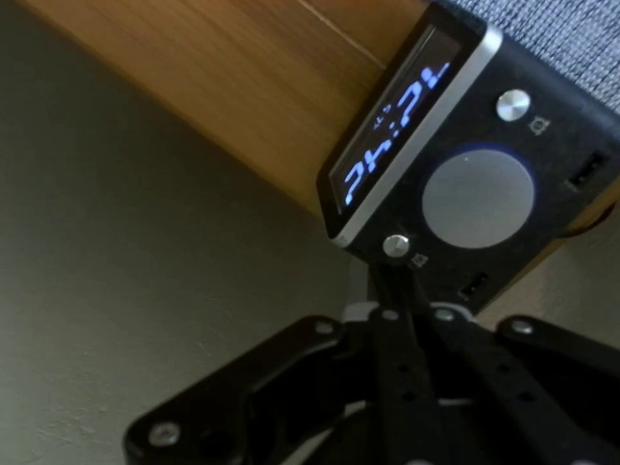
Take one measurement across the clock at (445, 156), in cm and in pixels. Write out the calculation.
Physical size ≈ 10.2 cm
Edge pixels: (365, 102), (561, 233)
Size in the image = sqrt((561 - 365)^2 + (233 - 102)^2) = 236 px
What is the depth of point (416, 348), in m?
0.105
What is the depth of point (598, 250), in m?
0.333
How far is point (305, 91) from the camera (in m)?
0.230
